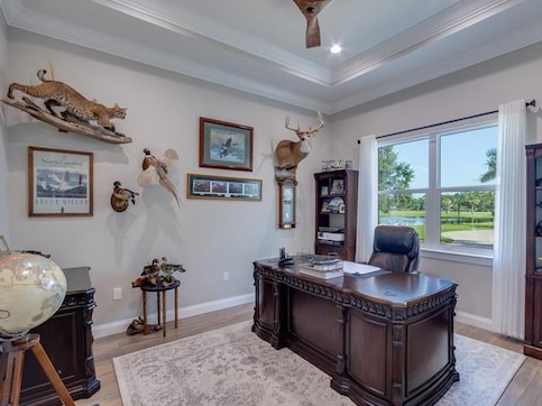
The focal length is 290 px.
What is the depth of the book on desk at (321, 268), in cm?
239.6
